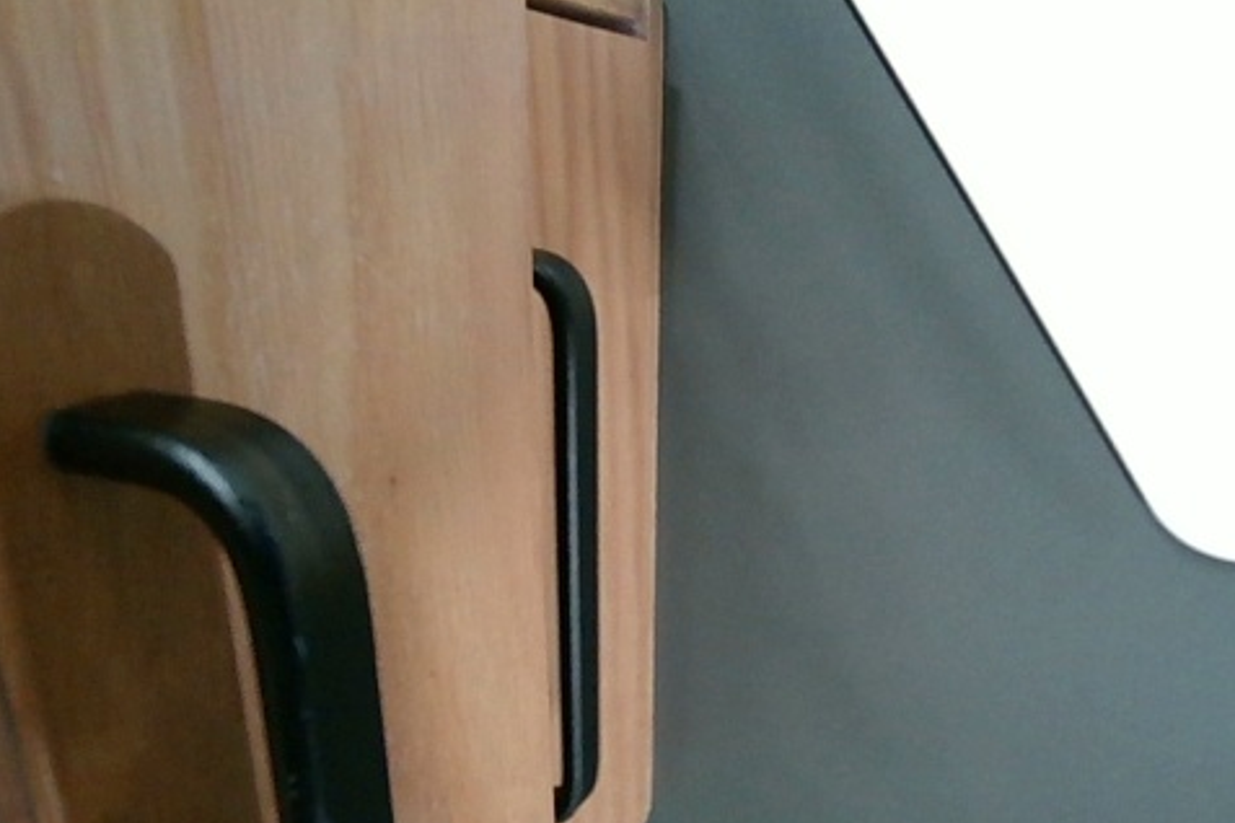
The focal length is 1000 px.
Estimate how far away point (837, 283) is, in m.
0.347
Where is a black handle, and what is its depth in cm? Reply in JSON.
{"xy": [557, 280], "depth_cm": 24.4}
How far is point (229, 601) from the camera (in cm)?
13.8
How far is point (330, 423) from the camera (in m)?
0.149
